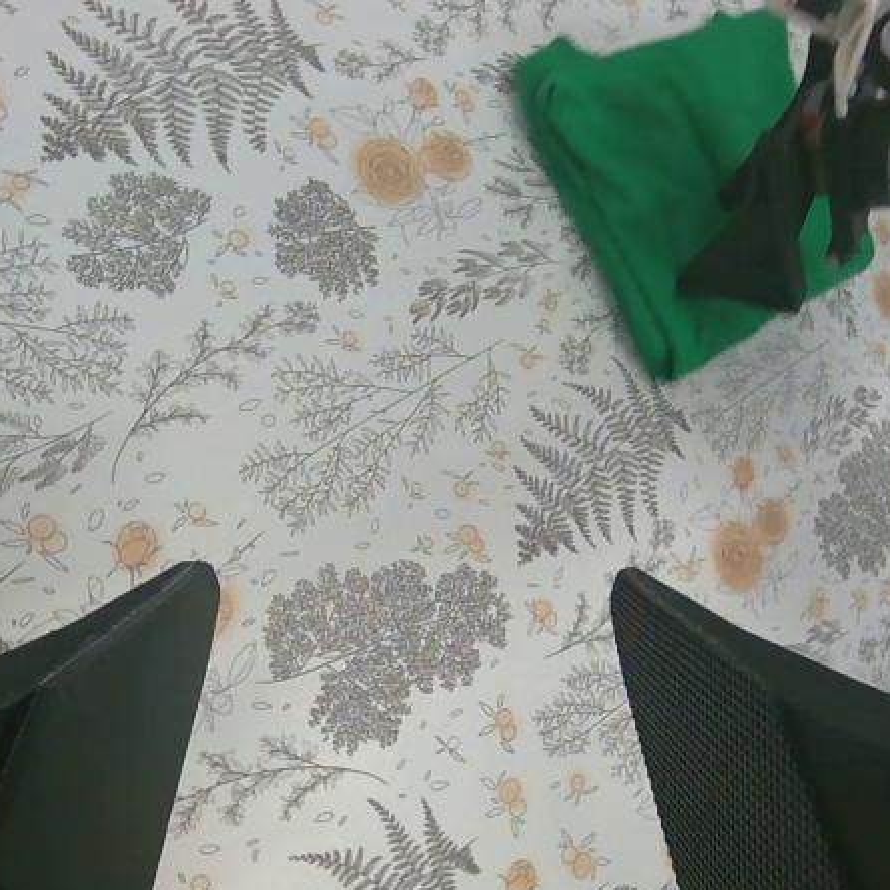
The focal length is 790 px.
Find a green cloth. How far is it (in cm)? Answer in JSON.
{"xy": [638, 131], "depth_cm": 48.6}
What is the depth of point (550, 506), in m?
0.437
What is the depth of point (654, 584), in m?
0.132
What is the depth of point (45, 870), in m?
0.084
